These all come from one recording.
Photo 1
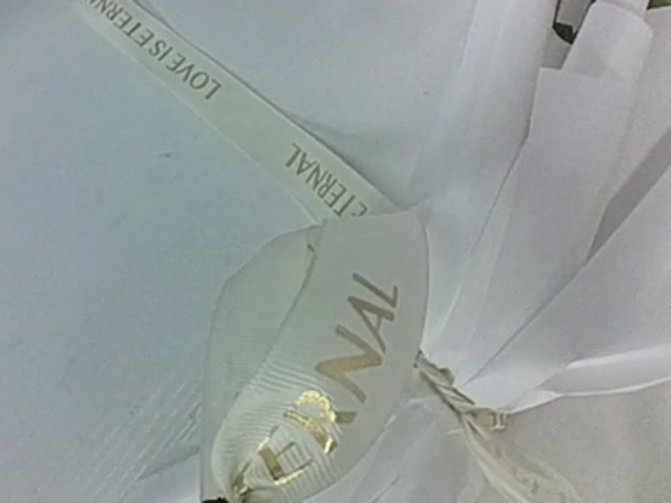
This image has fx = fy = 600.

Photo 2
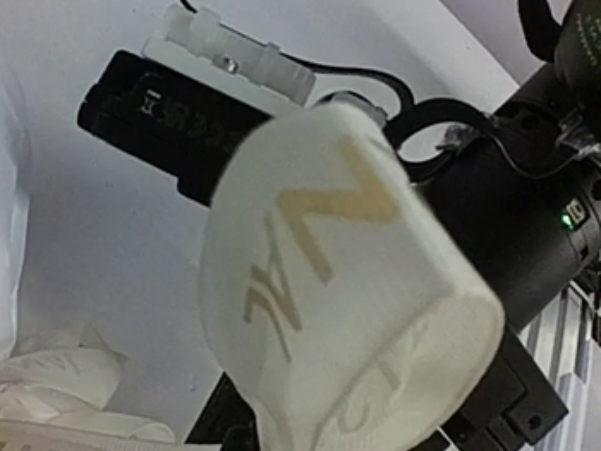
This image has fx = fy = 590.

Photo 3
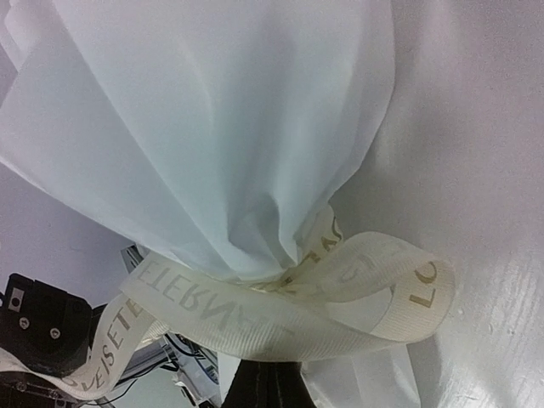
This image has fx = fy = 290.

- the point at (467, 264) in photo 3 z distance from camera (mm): 88
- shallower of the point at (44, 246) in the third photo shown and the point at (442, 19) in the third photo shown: point at (442, 19) in the third photo shown
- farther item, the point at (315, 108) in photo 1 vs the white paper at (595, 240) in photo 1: point at (315, 108) in photo 1
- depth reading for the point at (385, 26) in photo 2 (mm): 499
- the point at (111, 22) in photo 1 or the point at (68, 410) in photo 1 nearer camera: point at (68, 410) in photo 1
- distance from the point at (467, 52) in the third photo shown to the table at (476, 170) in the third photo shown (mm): 38
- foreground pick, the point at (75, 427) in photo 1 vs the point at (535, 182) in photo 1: point at (535, 182) in photo 1
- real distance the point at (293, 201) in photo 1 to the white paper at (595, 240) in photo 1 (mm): 127
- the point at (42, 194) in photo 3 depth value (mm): 452
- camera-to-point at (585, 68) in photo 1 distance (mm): 142
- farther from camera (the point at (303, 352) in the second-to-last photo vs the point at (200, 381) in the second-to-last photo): point at (200, 381) in the second-to-last photo
